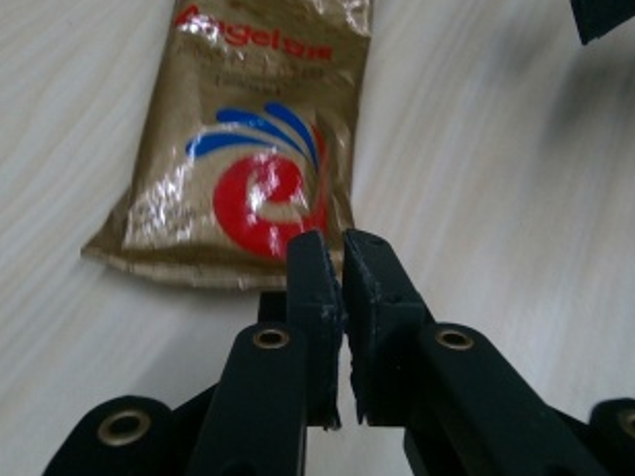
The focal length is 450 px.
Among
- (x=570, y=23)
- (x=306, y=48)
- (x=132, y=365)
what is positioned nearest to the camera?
(x=132, y=365)

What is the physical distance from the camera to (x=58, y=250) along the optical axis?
0.159 metres

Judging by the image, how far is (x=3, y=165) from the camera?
17.2 centimetres

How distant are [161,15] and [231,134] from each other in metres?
0.104

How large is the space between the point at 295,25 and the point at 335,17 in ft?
0.069

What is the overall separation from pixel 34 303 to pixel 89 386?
3.6 cm

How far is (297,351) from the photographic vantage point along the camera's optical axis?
6.7 centimetres

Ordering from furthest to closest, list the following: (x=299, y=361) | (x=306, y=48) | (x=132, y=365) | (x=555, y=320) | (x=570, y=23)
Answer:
(x=570, y=23), (x=306, y=48), (x=555, y=320), (x=132, y=365), (x=299, y=361)

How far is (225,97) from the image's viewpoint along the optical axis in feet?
0.549

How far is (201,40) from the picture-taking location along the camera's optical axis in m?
0.175

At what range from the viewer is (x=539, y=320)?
168 mm

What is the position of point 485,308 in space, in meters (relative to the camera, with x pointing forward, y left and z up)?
(0.168, -0.062, -0.026)

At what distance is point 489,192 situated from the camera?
191mm

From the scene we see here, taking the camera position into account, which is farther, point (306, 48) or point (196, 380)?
point (306, 48)

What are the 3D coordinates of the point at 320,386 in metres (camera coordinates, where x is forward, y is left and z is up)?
(0.077, 0.000, -0.026)

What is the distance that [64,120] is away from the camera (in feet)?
0.606

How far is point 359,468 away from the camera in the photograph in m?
0.139

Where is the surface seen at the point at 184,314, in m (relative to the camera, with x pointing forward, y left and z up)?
(0.154, 0.047, -0.027)

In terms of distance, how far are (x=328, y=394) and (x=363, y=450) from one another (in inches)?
3.02

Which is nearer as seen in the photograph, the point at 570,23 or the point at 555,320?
the point at 555,320

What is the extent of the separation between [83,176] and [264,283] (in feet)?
0.291

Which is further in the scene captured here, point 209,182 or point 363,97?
point 363,97

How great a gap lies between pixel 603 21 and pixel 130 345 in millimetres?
216
